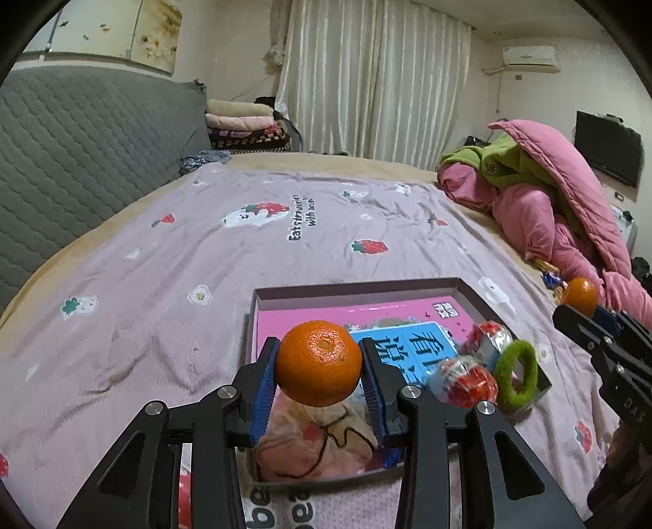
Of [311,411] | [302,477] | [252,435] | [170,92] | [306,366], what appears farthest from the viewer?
[170,92]

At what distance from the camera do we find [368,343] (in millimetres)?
109

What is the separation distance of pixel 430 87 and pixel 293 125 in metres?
1.65

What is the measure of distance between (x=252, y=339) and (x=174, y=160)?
1.17 m

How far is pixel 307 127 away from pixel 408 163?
121.6 centimetres

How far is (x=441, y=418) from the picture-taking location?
0.204 feet

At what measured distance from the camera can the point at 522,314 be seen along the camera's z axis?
32.9 cm

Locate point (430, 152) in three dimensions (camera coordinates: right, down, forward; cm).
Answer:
(128.8, -151.0, 252.3)

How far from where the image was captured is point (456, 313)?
31.8 centimetres

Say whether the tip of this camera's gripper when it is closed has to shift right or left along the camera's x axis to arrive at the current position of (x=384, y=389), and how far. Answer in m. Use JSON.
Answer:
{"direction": "right", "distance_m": 0.022}

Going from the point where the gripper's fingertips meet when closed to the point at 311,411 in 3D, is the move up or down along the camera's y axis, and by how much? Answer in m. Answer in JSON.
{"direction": "down", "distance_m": 0.057}

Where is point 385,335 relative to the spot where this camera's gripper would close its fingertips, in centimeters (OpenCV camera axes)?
(7.4, 3.1, 15.3)

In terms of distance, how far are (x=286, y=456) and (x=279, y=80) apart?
289.8 centimetres

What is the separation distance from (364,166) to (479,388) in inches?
50.51

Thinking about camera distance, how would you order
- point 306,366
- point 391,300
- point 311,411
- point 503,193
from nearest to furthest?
1. point 306,366
2. point 311,411
3. point 391,300
4. point 503,193

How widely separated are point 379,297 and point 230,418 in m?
0.29

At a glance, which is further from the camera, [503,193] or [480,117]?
[480,117]

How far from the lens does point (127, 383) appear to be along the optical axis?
191 millimetres

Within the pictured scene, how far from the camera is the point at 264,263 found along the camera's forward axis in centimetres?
40.0

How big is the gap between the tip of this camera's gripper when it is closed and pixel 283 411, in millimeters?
80

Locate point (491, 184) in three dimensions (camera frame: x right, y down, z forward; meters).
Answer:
(0.664, -0.371, 0.772)

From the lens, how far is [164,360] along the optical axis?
221mm

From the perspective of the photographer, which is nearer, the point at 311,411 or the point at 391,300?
the point at 311,411

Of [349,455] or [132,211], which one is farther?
[132,211]

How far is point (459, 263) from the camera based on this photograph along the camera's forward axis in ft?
1.49

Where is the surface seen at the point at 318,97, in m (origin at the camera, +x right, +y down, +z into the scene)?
(-0.036, -1.901, 2.132)

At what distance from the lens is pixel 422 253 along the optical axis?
18.88 inches
